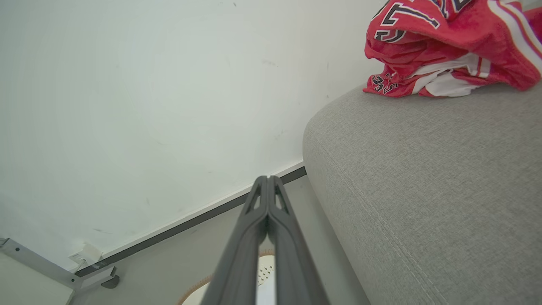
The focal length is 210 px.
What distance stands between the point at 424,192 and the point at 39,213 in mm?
1208

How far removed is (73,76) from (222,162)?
48.8cm

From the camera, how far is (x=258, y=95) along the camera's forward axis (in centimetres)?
64.8

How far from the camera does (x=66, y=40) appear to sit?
0.501m

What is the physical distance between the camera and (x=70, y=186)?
28.44 inches

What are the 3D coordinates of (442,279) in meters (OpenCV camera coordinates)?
(0.141, 0.090, 0.160)

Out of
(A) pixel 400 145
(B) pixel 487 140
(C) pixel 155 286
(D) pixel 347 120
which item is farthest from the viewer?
(C) pixel 155 286

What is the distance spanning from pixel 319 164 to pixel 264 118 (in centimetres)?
37.6

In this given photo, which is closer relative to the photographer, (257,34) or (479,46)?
(479,46)

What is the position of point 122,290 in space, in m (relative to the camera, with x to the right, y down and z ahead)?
(-0.586, 0.485, 0.798)

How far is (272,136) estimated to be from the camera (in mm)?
731

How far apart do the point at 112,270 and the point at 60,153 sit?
0.475m

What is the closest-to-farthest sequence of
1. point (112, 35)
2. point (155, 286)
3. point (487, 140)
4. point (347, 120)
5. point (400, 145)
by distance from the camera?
point (487, 140), point (400, 145), point (347, 120), point (112, 35), point (155, 286)

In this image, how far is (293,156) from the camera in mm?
789

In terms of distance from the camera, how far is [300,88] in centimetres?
65.5

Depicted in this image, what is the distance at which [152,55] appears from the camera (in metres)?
0.551

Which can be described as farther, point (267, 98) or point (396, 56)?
point (267, 98)

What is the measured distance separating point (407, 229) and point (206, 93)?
0.610 metres

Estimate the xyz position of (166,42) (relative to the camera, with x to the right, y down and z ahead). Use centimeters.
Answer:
(-27.4, -33.8, 53.9)

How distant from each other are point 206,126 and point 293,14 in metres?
0.410

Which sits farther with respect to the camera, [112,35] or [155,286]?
[155,286]

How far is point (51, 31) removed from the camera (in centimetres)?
48.5

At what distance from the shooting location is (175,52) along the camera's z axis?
1.822 ft
